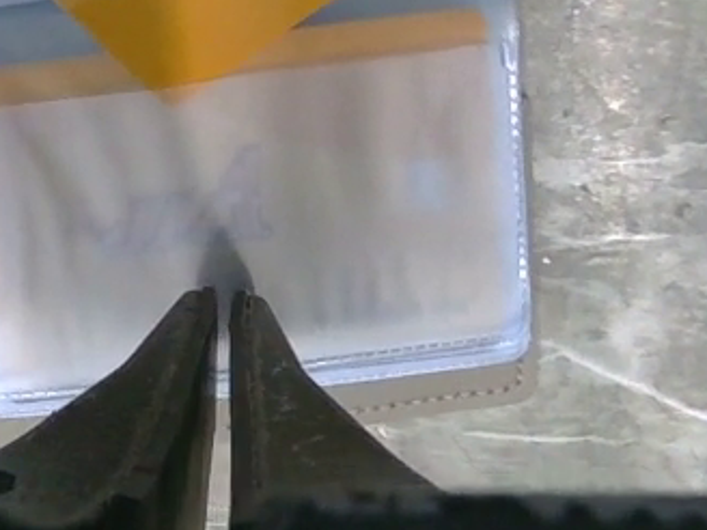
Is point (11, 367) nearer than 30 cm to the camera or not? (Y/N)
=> Y
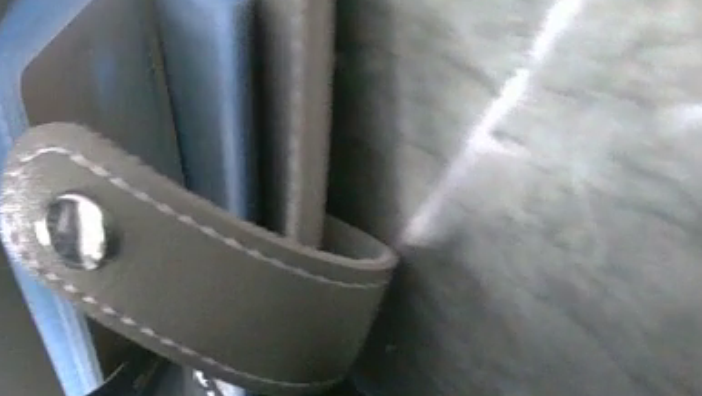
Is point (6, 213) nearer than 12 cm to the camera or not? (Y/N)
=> Y
